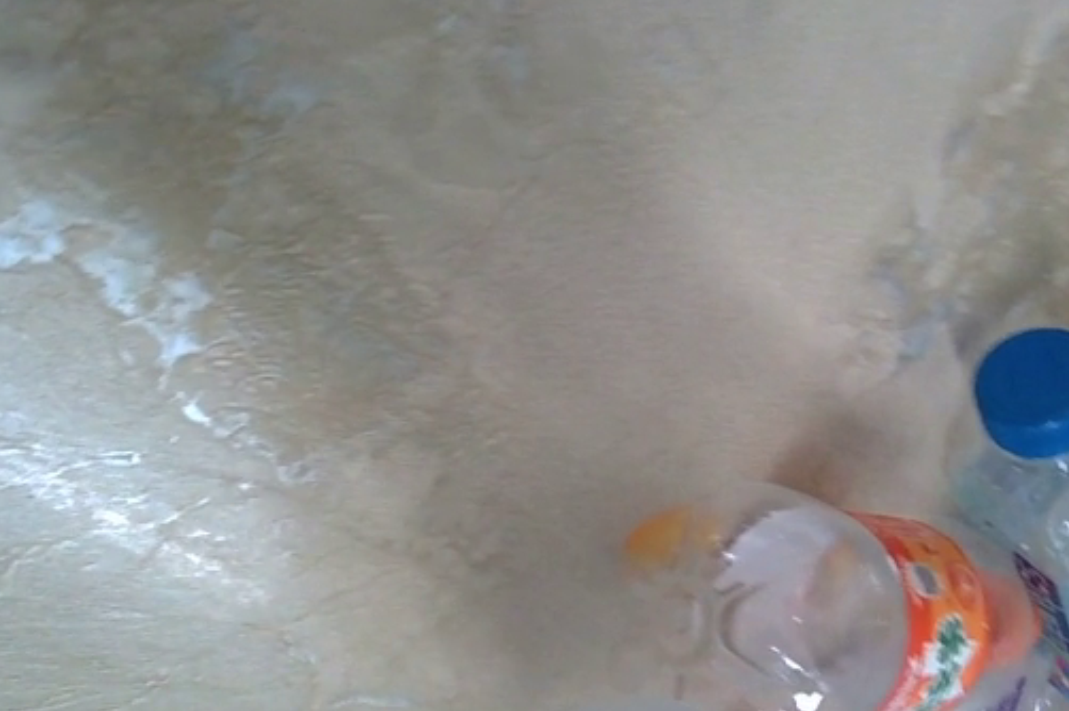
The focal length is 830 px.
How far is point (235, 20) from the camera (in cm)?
11.0
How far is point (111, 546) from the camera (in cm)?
13.9
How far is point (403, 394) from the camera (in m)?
0.15
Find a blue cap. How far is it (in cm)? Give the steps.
Pixel: (1044, 388)
Edge pixels: (1043, 328), (1043, 456)
Span in the image = 456 - 328 = 128 px
Physical span ~ 3.4 cm
Distance = focal length * physical span / span in the image = 830 * 3.4 / 128 = 22.0 cm
